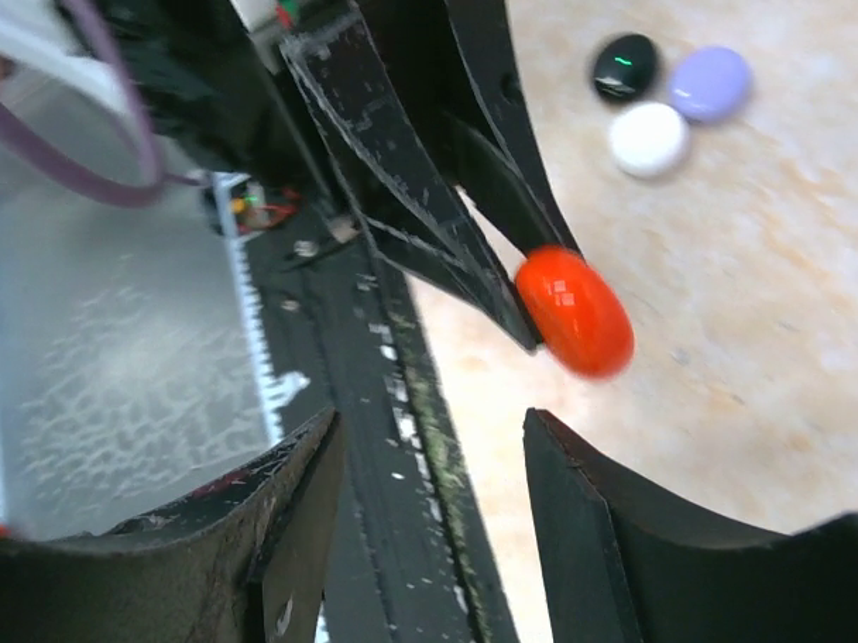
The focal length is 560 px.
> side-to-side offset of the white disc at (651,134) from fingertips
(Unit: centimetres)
13.6 cm to the right.
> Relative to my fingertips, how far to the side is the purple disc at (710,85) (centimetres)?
17.2 cm to the right.
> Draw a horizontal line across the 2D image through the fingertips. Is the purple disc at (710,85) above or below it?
Above.
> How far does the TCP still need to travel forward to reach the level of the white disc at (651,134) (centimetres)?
25.8 cm.
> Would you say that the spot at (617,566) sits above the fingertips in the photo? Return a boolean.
False.
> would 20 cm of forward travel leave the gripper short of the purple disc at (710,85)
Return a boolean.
True
